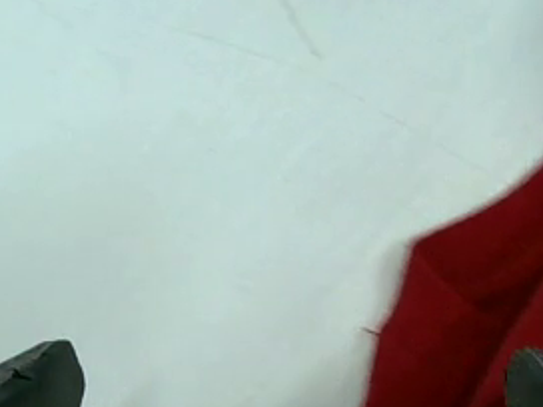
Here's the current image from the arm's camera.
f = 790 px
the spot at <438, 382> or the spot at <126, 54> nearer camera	The spot at <438, 382>
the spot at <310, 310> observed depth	21.5 cm
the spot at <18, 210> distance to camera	23.5 cm
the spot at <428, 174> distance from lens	22.1 cm
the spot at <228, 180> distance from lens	22.9 cm
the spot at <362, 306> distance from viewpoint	21.3 cm
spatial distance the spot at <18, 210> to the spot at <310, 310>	9.1 cm
